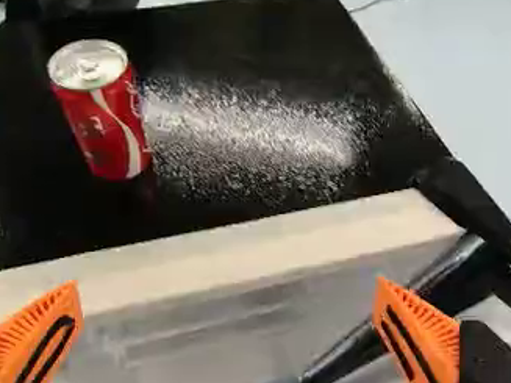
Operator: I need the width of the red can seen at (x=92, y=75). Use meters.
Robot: ~0.057 meters
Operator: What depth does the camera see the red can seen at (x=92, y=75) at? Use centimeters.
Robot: ~26.6 centimeters
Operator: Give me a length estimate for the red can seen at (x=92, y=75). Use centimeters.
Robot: ~11.6 centimeters
